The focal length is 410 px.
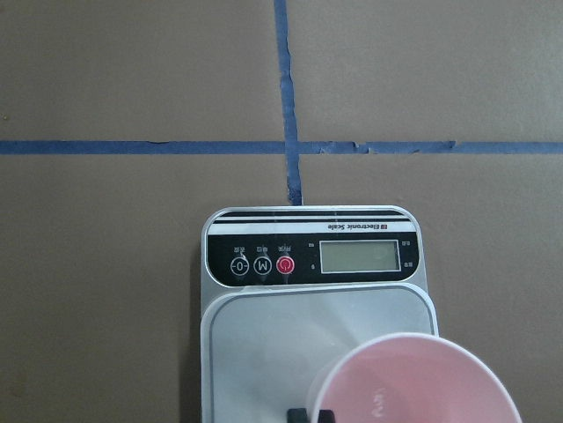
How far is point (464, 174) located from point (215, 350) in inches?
8.95

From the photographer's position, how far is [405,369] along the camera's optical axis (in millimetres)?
214

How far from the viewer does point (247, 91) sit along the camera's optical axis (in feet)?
1.012

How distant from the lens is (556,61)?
1.165 feet

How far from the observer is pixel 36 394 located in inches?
9.76

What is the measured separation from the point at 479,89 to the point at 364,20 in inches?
4.36

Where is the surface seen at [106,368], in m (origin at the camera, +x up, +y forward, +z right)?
(-0.097, 0.256, -0.110)

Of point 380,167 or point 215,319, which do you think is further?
point 380,167

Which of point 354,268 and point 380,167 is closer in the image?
point 354,268

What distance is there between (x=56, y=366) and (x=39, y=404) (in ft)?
0.078

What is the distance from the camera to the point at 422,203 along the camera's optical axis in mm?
309

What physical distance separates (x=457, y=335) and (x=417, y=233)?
3.19 inches

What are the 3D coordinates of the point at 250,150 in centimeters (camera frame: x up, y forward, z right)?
(4.6, 29.9, -2.3)

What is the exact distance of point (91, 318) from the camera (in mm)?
261

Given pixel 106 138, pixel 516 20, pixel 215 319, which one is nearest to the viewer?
pixel 215 319

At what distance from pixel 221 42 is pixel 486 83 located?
0.718 ft

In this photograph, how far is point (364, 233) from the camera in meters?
0.276

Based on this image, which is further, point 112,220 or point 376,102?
point 376,102

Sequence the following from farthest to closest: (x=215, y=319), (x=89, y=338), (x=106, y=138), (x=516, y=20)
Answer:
(x=516, y=20)
(x=106, y=138)
(x=89, y=338)
(x=215, y=319)

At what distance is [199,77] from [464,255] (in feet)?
0.783

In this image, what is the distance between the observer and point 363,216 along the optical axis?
0.279 meters

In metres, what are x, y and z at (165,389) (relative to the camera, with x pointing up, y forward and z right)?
(-0.111, 0.258, -0.073)

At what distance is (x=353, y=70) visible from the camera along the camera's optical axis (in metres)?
0.325
